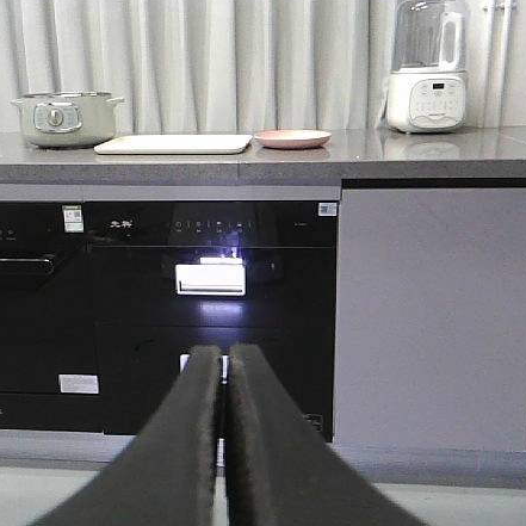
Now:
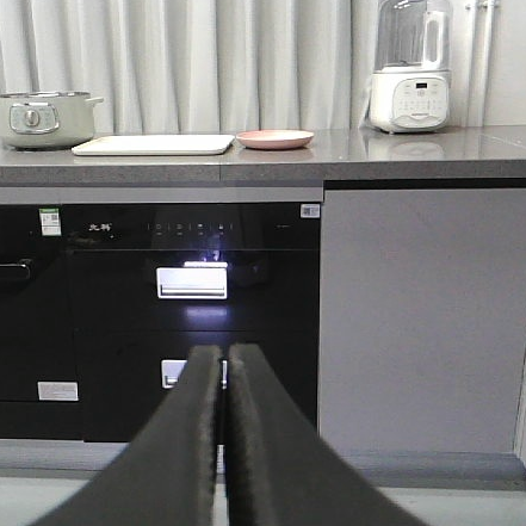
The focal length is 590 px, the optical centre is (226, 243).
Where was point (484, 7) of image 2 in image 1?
[501, 9]
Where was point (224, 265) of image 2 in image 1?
[242, 262]
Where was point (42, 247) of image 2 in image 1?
[64, 243]
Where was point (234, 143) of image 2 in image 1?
[252, 143]
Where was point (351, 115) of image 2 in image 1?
[368, 115]
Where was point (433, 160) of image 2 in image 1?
[450, 160]
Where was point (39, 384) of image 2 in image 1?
[61, 377]
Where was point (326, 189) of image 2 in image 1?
[343, 187]
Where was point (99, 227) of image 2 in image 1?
[120, 223]
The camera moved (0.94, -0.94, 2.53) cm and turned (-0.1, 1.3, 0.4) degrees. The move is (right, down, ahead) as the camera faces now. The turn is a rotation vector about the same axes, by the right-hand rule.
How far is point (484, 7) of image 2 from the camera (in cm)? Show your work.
In image 1: (501, 9)
Lens distortion: small
Corrected for the turn = (501, 9) rotated by (0.1, -1.3, -0.4) degrees = (483, 8)
Parallax in x = 483 - 484 = -1 px, too small to triangulate
Depth by eye: about 171.3 cm
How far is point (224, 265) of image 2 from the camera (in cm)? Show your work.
In image 1: (242, 262)
Lens distortion: small
Corrected for the turn = (242, 262) rotated by (0.1, -1.3, -0.4) degrees = (229, 261)
Parallax in x = 229 - 224 = 5 px, too small to triangulate
Depth by eye: about 136.2 cm
